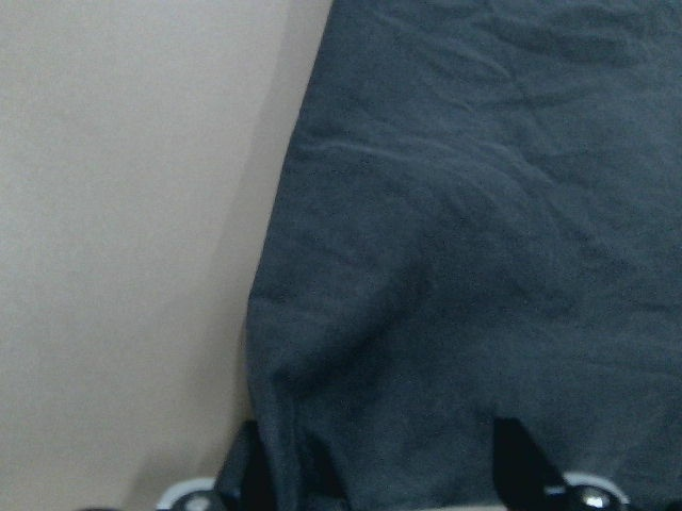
- Euclidean the spot at <351, 313>–the spot at <169, 110> (centimetres): 10
- depth reading for the spot at <76, 477> (centimetres): 15
- measured distance the spot at <405, 202> to the spot at <76, 477> (centimetres): 14
- camera depth of the spot at <60, 80> (centimetres): 17
- dist the spot at <60, 80> to the spot at <391, 423> (centimetres): 17
- the spot at <391, 423> range from camera (centimetres): 18
- the spot at <351, 313> camera range (centimetres): 18
- which nearer the spot at <405, 202> or the spot at <308, 401>: spot at <308, 401>
